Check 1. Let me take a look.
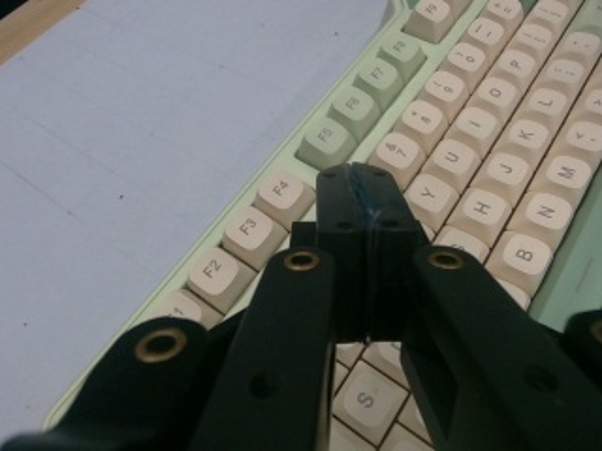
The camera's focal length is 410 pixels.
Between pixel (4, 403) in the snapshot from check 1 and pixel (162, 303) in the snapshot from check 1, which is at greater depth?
pixel (4, 403) in the snapshot from check 1
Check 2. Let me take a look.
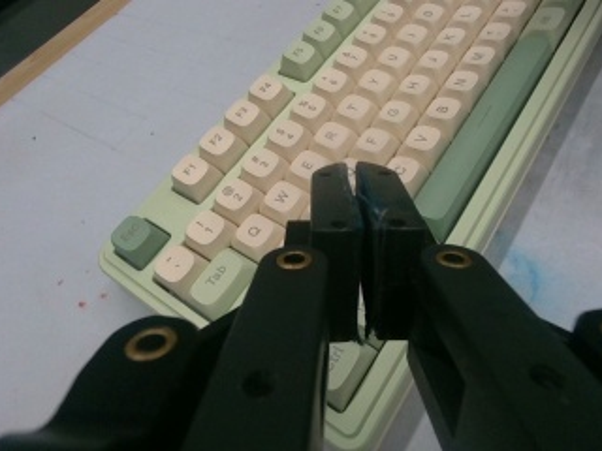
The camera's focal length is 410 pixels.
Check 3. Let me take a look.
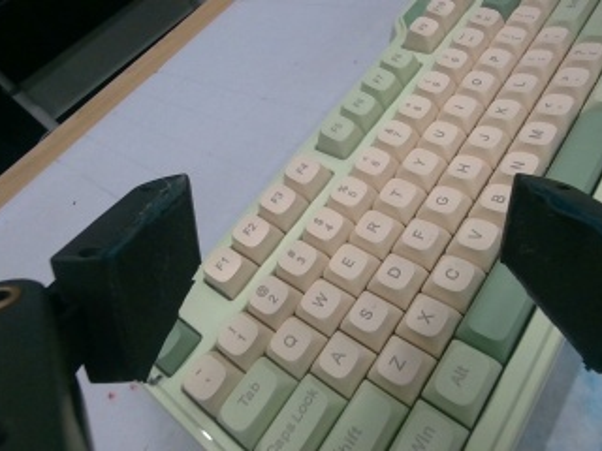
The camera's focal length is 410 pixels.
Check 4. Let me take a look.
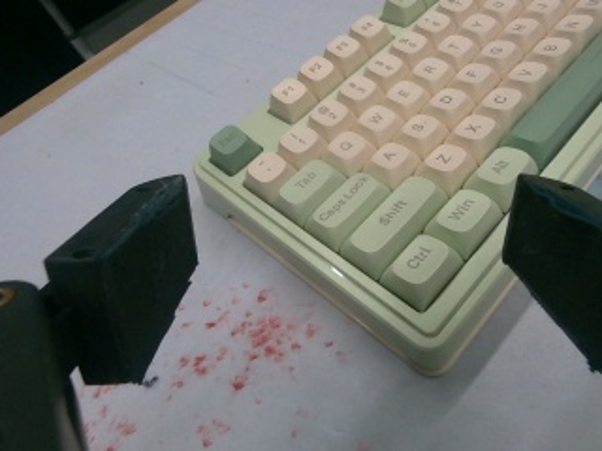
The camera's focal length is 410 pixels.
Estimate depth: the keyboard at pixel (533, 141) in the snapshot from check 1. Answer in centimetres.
14.8
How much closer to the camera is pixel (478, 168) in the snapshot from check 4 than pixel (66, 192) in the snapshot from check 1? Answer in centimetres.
8.5
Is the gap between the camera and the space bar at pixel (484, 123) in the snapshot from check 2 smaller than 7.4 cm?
No.
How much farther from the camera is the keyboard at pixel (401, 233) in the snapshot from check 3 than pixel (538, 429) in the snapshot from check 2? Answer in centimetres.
12.1
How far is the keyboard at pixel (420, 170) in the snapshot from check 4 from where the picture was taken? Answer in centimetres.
15.1
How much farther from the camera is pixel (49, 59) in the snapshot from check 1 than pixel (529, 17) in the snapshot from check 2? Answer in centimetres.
9.6
